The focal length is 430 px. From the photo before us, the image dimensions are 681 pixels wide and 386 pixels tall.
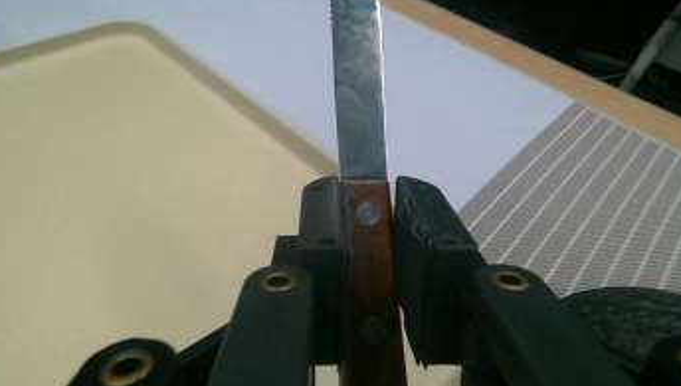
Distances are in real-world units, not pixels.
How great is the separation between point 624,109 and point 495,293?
43.6 centimetres

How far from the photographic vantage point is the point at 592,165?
1.054 ft

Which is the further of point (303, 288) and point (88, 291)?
point (88, 291)

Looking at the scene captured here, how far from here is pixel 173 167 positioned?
0.27 meters

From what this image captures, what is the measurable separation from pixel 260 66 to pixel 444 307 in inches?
12.63

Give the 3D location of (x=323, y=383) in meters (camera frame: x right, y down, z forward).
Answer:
(-0.008, 0.084, 0.191)

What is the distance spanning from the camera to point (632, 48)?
4.892 ft

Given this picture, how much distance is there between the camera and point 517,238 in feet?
0.87

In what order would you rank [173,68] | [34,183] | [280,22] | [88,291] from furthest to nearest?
1. [280,22]
2. [173,68]
3. [34,183]
4. [88,291]

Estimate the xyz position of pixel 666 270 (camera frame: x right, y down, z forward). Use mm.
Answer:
(196, 46, 262)

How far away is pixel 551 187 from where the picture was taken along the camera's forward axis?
30.0 centimetres

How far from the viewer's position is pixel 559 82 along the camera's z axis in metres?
0.43

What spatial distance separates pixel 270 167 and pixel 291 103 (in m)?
0.07

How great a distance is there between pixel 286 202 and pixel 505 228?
0.446ft

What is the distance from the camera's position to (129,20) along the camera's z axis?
35.8cm

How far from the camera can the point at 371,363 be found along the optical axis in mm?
81

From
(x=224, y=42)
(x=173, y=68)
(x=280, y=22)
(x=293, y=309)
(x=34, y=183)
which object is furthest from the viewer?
(x=280, y=22)

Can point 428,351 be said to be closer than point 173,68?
Yes

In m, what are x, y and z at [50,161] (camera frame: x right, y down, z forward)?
(-0.178, -0.019, 0.257)

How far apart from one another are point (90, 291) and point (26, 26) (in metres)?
0.28

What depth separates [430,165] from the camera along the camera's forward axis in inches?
11.79

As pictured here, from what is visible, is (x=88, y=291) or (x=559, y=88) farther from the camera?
(x=559, y=88)
